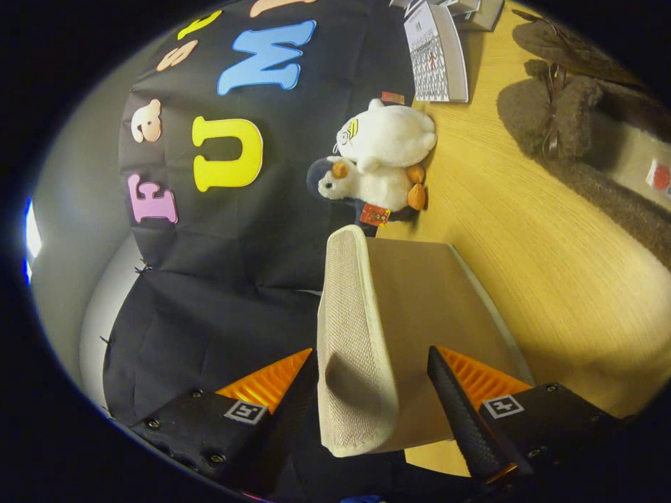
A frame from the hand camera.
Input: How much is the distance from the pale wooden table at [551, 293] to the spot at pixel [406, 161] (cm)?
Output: ~33.6 centimeters
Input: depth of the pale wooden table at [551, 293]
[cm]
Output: ~13.1 centimeters
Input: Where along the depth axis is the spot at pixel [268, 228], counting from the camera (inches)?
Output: ~36.1 inches
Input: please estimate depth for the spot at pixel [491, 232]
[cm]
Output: ~22.6 centimeters
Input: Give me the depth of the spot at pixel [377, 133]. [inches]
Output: ~14.0 inches
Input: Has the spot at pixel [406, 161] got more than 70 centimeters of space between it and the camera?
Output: no
